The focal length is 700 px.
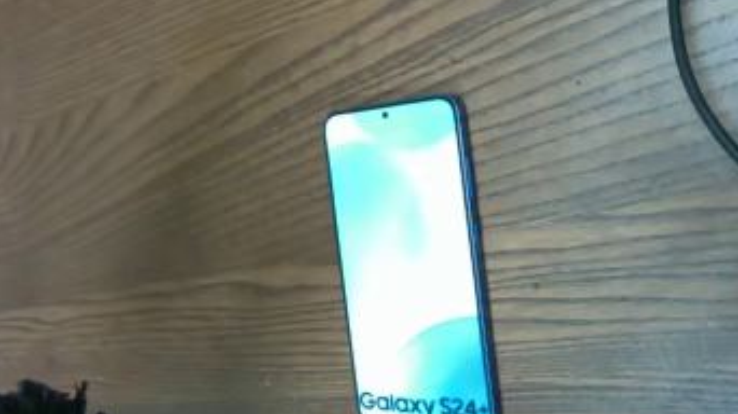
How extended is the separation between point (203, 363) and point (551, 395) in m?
0.211

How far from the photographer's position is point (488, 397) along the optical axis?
1.049 feet

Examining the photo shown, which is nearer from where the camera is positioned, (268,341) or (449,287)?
(449,287)

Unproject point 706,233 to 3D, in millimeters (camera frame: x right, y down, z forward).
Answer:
(134, 11, 268)

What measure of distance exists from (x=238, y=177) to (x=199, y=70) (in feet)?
0.217

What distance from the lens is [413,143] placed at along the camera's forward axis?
324 mm

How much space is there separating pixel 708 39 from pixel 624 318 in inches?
4.67

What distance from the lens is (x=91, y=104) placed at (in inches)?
17.85

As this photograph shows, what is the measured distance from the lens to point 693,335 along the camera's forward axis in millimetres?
276

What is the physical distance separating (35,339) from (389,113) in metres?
0.332

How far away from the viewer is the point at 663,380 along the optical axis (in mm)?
285

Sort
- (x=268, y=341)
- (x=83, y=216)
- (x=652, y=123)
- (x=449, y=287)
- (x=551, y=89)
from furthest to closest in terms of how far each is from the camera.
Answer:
1. (x=83, y=216)
2. (x=268, y=341)
3. (x=449, y=287)
4. (x=551, y=89)
5. (x=652, y=123)

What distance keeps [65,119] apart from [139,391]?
18.1 centimetres

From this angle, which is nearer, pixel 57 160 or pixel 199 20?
pixel 199 20

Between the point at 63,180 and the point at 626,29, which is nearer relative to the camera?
the point at 626,29

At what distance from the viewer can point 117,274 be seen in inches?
18.05

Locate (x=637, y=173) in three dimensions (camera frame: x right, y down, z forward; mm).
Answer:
(111, -14, 280)

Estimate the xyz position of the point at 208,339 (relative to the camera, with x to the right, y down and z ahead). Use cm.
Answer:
(-9.3, 7.7, 42.2)

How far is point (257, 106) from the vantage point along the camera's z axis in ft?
1.252

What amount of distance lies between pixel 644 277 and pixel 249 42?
235 mm

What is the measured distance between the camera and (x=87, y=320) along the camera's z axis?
0.479 meters

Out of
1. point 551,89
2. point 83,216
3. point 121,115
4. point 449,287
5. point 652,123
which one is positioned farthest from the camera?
point 83,216

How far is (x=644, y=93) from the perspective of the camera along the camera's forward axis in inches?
10.80
